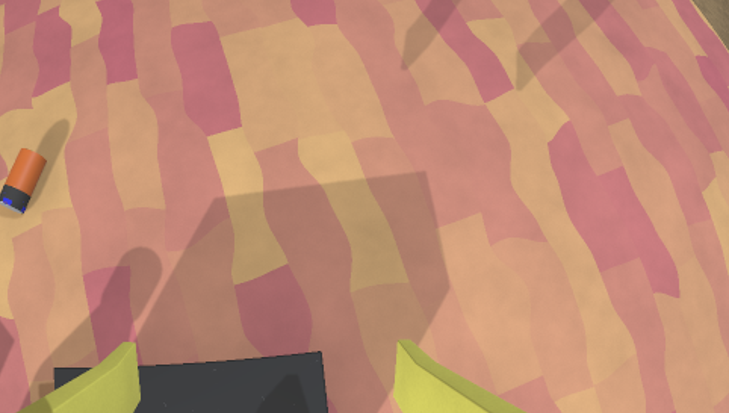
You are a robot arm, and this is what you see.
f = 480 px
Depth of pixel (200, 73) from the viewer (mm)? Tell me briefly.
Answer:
The distance between the lens and pixel (200, 73) is 377 mm.
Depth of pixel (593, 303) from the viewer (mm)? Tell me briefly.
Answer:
The distance between the lens and pixel (593, 303) is 332 mm.
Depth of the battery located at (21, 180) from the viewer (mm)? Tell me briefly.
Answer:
The distance between the lens and the battery located at (21, 180) is 308 mm.
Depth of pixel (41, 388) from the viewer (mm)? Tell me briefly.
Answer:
The distance between the lens and pixel (41, 388) is 275 mm.
